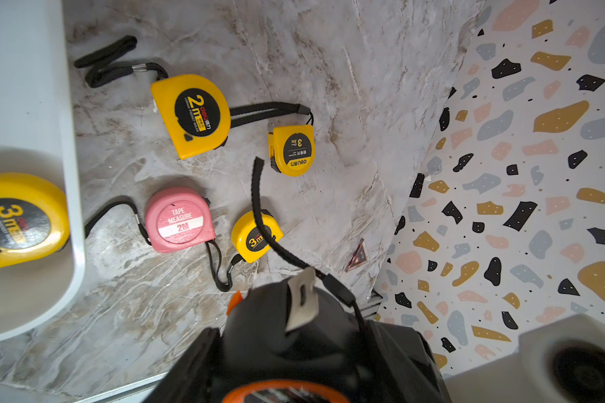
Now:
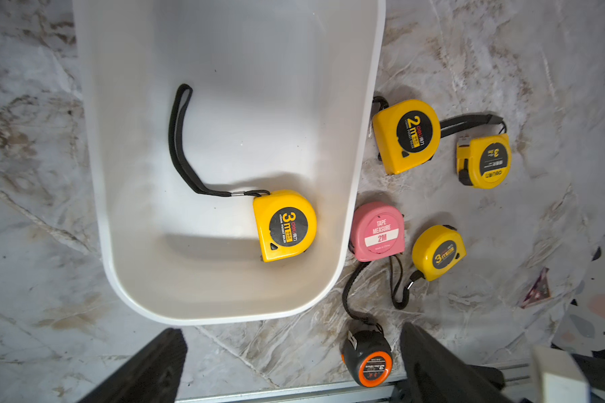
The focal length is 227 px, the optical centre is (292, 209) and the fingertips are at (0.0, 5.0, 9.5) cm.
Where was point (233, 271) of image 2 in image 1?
out of view
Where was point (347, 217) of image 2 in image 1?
[70, 206]
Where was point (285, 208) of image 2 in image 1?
out of view
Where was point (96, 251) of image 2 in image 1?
out of view
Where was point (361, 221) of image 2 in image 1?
[150, 210]
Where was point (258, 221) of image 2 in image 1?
out of view
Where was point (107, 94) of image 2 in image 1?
out of view
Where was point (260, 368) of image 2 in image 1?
[43, 386]
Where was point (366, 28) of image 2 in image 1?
out of view
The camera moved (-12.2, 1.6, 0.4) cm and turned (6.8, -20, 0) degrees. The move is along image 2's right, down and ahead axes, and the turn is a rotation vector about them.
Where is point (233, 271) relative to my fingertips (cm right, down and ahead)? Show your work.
In image 1: out of view, so can't triangulate
Estimated depth ≈ 21.5 cm
Right of the camera ≈ -5.6 cm
Down from the camera ≈ 5.6 cm
From the fingertips = (right, down, depth) − fingertips = (-5.6, 5.6, 21.5) − (0.0, 5.0, 9.5) = (-5.6, 0.6, 12.0) cm
If I closed now, would that point be between the fingertips? no
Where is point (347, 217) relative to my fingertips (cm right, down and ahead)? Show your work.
In image 1: (70, 206)
Lens distortion: small
Without the rotation = (70, 206) rotated by (-6.8, 20, 0) degrees = (189, 231)
Parallax in x = 189 − 347 = -158 px
Pixels from centre = 189 − 292 = -103 px
Depth = (focal length × move right − pixels from centre × move ahead) / parallax = (227 × (-12.2) − (-103) × 0.4) / (-158) = (-2769.4 − (-41.2)) / (-158) = -2728.2 / (-158) = 17.3 cm
Right of the camera = (x − centre x) × depth / focal length = (347 − 292) × 17.3 / 227 = 4.2 cm
Down from the camera = (y − centre y) × depth / focal length = (217 − 209) × 17.3 / 227 = 0.6 cm
From the fingertips = (right, down, depth) − fingertips = (4.2, 0.6, 17.3) − (0.0, 5.0, 9.5) = (4.2, -4.4, 7.8) cm
If I closed now, would that point be between the fingertips? no
